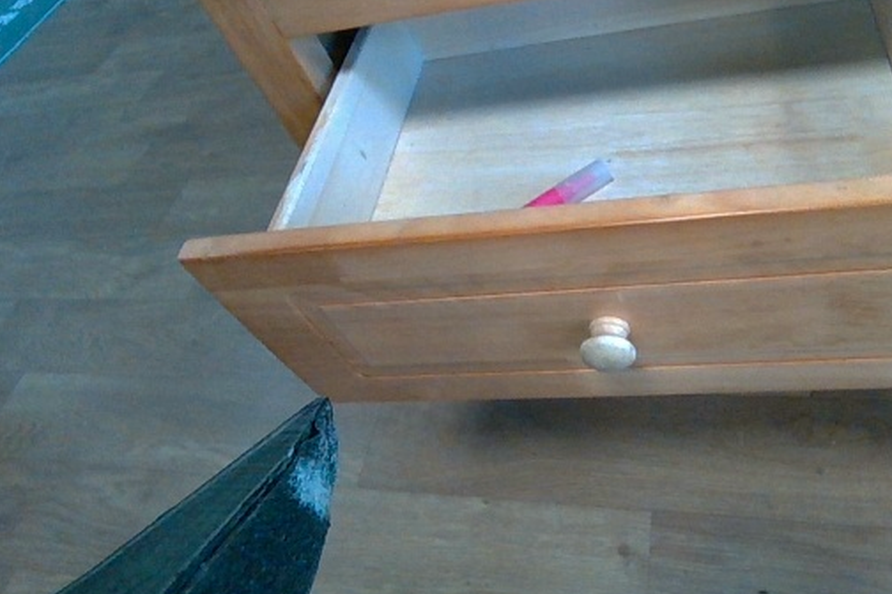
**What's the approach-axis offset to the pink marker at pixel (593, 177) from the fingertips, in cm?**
32.7 cm

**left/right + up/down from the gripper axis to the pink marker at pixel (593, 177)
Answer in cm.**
Right by 1.6 cm, then down by 10.6 cm

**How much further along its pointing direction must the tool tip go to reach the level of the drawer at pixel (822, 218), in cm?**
15.0 cm

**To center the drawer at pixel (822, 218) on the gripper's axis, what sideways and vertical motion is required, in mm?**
Right by 88 mm, then down by 44 mm

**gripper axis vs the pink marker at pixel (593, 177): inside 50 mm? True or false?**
False

